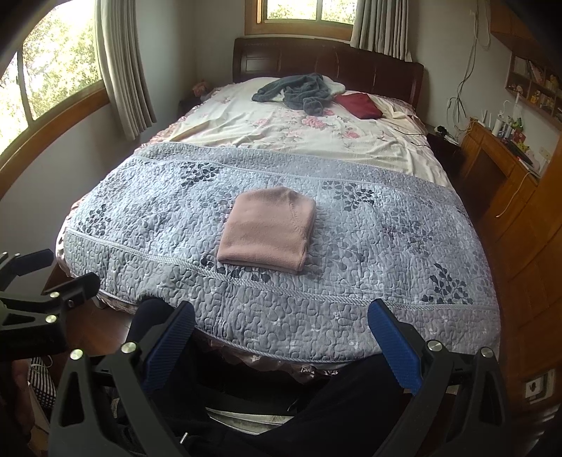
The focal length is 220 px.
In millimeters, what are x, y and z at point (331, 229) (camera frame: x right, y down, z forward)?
(149, -32, 623)

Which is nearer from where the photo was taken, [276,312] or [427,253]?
[276,312]

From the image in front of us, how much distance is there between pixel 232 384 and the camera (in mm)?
717

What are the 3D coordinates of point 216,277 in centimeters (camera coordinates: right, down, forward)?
(-16.1, 9.3, 51.7)

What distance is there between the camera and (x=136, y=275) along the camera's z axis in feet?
1.645

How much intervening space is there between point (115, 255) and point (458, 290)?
103.8cm

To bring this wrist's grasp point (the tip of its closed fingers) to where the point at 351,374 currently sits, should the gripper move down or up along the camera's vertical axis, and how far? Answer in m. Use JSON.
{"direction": "down", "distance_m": 0.230}

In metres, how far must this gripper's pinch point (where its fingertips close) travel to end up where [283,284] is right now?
0.391

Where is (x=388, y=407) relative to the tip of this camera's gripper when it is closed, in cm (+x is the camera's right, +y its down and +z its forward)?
(19.0, 26.1, 13.1)

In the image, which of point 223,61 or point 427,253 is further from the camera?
point 223,61

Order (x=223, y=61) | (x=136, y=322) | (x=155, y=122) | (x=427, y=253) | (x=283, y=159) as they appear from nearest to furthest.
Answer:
(x=136, y=322) → (x=427, y=253) → (x=283, y=159) → (x=155, y=122) → (x=223, y=61)

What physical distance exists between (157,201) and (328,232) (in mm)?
595

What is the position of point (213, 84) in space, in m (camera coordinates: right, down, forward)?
(-0.727, -1.677, 1.808)

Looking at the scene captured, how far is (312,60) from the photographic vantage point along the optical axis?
143.7 cm

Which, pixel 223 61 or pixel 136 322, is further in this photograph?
pixel 223 61

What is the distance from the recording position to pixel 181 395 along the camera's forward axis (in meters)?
0.283

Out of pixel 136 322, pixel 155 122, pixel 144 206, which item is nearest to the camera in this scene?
pixel 136 322

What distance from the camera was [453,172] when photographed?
1.574 m

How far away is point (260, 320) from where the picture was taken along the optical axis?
0.461m

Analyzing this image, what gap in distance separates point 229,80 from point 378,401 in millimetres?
2540

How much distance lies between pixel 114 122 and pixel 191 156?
946 mm

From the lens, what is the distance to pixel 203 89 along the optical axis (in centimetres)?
169.3

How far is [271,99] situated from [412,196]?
1.205 metres

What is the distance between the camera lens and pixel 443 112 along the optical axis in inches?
57.23

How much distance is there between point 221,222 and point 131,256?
11.90 inches

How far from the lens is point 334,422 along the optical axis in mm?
252

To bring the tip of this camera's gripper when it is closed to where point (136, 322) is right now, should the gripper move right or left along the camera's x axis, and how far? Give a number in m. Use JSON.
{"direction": "left", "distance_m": 0.328}
